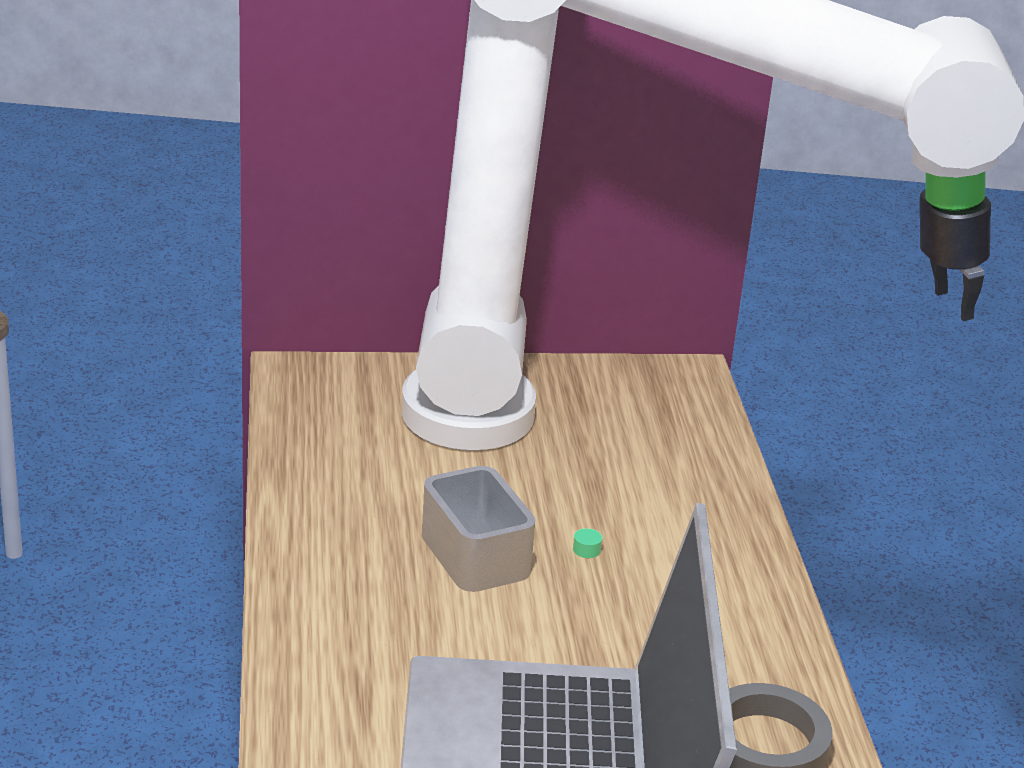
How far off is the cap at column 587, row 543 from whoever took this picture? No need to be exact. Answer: 1.8 metres
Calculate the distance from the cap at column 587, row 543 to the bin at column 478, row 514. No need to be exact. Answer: 0.1 metres
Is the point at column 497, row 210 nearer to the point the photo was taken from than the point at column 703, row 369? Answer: yes
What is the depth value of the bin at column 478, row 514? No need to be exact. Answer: 1.9 metres
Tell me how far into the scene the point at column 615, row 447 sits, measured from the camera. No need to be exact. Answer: 2.0 metres
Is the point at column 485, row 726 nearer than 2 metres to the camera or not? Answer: yes
